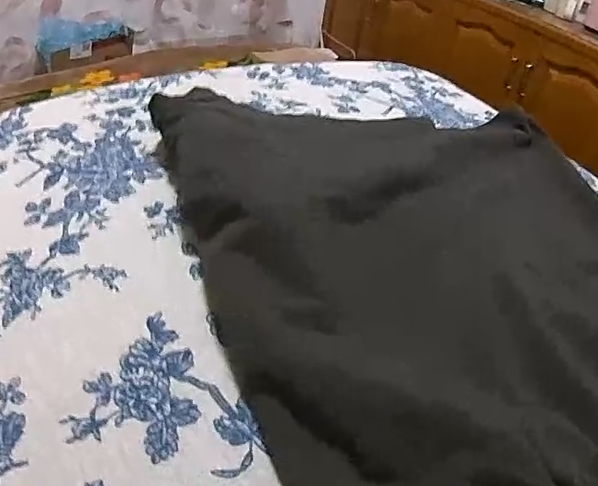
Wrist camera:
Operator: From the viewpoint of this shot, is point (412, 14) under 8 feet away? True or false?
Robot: true
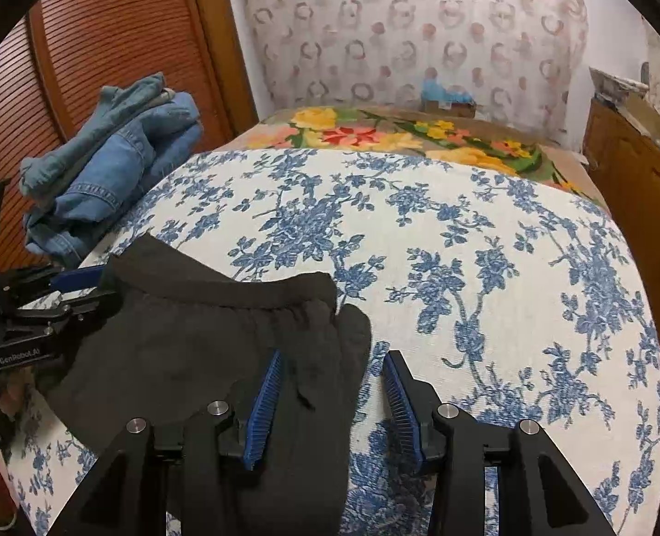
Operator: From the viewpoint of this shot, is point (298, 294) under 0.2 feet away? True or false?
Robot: false
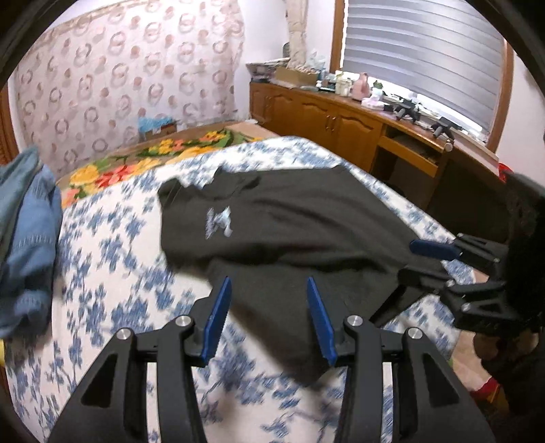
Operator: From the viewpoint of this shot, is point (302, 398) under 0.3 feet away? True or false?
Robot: false
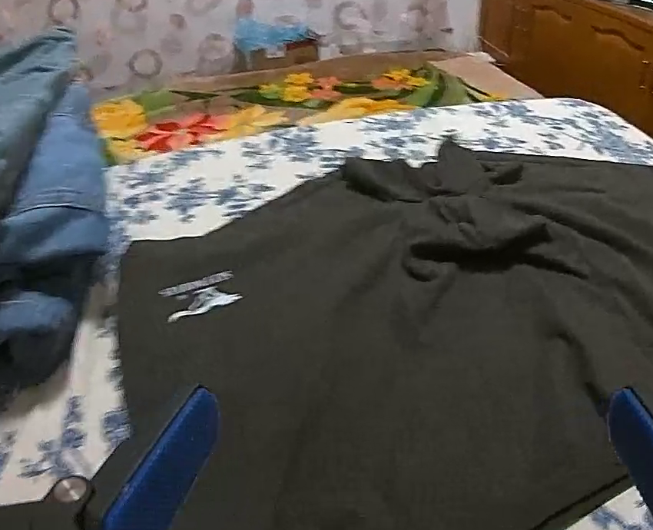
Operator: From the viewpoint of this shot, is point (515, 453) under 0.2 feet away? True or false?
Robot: false
